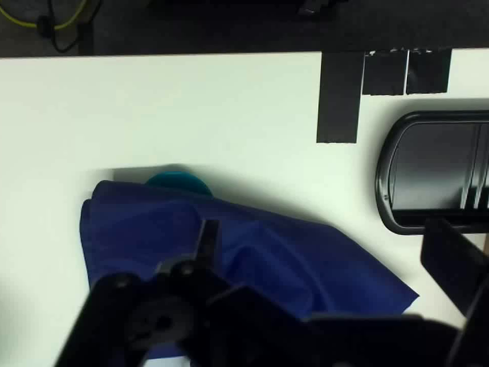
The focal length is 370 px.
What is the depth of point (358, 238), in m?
0.505
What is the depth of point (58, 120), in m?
0.455
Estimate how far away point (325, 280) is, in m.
0.448
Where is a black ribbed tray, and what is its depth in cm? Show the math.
Pixel: (473, 164)
Edges: (473, 111), (475, 232)
Apparent size = √((475 − 473)² + (232 − 111)²) = 121 px
True size ≈ 15.4 cm
Depth = focal length × true size / apparent size = 370 × 15.4 / 121 = 47.1 cm
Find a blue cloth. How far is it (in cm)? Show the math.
Pixel: (290, 256)
Edges: (79, 228), (401, 280)
Apparent size = √((401 − 79)² + (280 − 228)²) = 326 px
True size ≈ 41.7 cm
Depth = focal length × true size / apparent size = 370 × 41.7 / 326 = 47.3 cm
